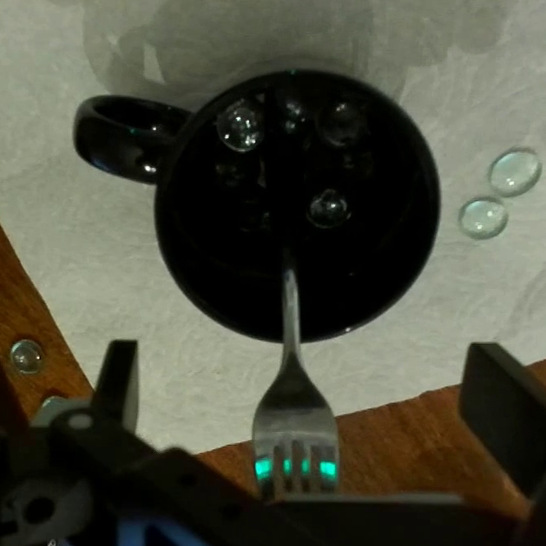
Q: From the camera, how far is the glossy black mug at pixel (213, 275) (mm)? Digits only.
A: 199
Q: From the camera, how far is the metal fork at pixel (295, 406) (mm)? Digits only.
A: 172
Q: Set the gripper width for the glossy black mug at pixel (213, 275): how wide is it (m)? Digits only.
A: 0.081
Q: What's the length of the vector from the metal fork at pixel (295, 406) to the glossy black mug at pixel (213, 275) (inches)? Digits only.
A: 2.0
